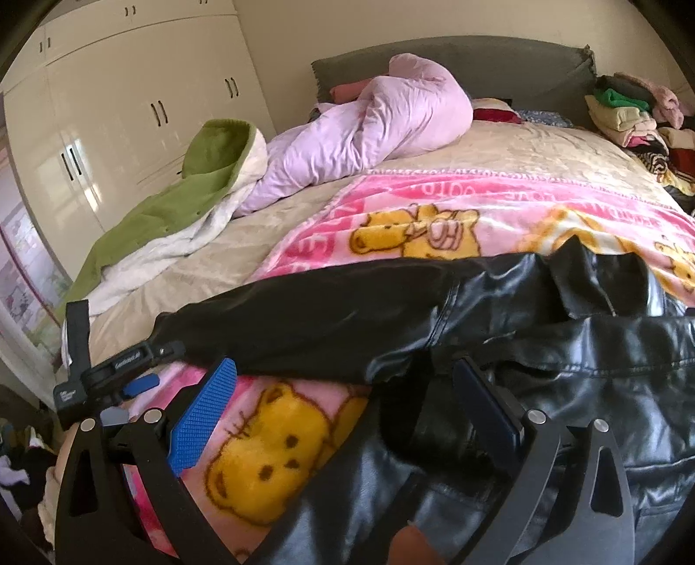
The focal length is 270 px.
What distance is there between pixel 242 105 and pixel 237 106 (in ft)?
0.26

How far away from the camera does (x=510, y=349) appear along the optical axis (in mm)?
183

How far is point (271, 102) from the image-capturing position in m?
2.24

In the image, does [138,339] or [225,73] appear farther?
[225,73]

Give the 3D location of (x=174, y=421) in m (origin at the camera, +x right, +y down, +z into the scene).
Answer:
(-0.057, 0.046, 0.066)

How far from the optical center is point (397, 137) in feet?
2.38

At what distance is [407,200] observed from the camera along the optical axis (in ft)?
1.63

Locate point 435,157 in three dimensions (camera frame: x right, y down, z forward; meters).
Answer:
(0.280, -0.396, 0.754)

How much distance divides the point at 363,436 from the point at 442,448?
0.06 meters

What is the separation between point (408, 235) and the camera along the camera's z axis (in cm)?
39.4

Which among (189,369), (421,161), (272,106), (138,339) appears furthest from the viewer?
(272,106)

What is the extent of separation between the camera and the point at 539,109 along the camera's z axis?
3.729ft

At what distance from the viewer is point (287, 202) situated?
2.384 feet

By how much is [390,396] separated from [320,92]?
2326 millimetres

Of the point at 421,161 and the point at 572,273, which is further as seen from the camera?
the point at 421,161

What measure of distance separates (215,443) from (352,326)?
18.0cm

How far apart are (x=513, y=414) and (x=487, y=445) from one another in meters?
0.02

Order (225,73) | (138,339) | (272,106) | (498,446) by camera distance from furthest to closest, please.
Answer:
1. (272,106)
2. (225,73)
3. (138,339)
4. (498,446)

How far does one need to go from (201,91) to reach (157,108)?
0.46m

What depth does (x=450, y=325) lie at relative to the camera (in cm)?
24.4

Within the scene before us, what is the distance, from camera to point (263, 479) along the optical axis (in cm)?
16.6

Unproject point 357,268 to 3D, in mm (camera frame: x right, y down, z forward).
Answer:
(13, -17, 330)

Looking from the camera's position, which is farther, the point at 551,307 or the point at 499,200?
the point at 499,200
